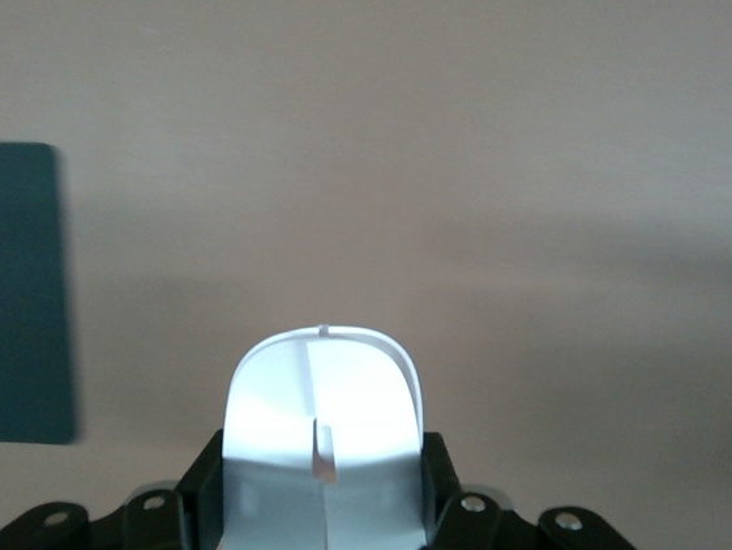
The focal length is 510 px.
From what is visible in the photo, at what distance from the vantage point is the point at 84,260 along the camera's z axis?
1.076 feet

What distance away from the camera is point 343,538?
0.427 feet

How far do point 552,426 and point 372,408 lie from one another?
245 mm

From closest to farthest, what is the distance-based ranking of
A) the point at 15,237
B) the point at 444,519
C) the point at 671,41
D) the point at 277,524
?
the point at 444,519, the point at 277,524, the point at 671,41, the point at 15,237

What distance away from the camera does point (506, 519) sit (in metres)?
0.117

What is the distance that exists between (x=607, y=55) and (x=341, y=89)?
15.8 cm

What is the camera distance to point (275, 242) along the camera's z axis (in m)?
0.322

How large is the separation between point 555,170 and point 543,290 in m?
0.075

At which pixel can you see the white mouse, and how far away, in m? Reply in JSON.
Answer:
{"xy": [324, 465], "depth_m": 0.131}

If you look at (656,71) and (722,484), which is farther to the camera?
(722,484)

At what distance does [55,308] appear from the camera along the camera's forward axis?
0.333m

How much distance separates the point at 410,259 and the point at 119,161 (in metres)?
0.194

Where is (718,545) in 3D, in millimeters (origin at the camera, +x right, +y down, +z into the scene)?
(241, 185, 344)

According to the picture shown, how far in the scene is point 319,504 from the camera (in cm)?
13.0

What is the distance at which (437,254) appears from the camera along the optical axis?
1.050 ft

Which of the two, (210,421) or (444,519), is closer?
(444,519)

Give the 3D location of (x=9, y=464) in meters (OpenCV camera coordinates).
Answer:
(-0.256, 0.136, 0.354)

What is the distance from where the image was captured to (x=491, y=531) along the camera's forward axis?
0.344 ft
